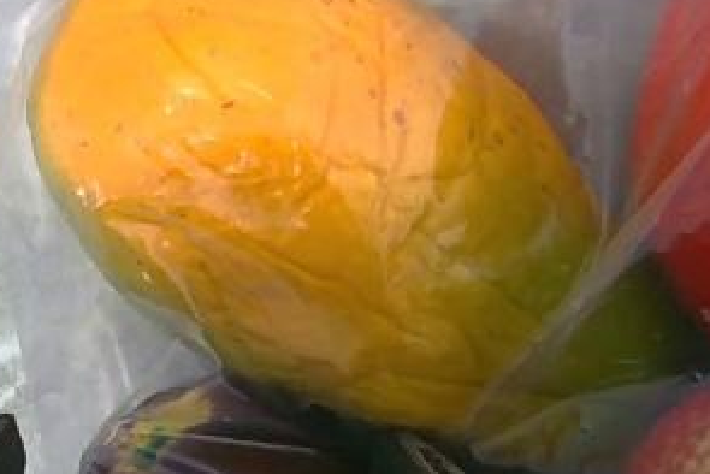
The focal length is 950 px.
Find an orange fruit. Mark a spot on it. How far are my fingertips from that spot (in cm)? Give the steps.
Where the fingertips would meet: pixel (192, 448), depth: about 14.9 cm
Orange fruit: pixel (306, 186), depth: about 12.3 cm
Forward = object depth - fingertip depth = 12.3 - 14.9 = -2.6 cm
Right of the fingertips: about 1.6 cm
Down from the fingertips: about -3.7 cm
Straight-line distance = sqrt(forward^2 + right^2 + down^2) = sqrt((-2.6)^2 + 1.6^2 + (-3.7)^2) = 4.8 cm
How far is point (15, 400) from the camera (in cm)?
22.3
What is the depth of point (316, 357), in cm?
13.1
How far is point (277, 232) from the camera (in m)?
0.125
